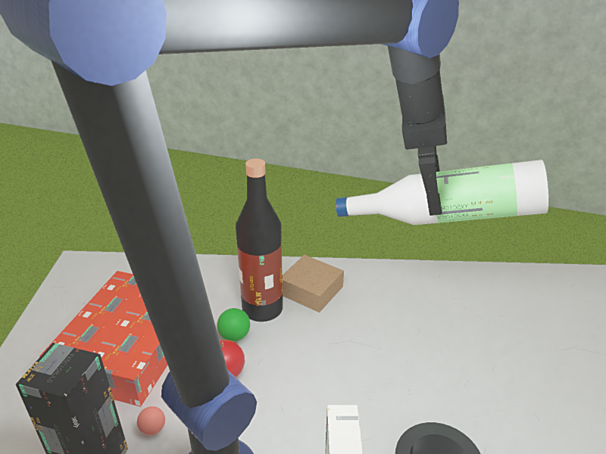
- the ball at (233, 324) depth estimate: 91.4 centimetres
- shallower of the box at (72, 402) and the bottle at (259, 250): the box
- depth at point (110, 240): 276.8 centimetres
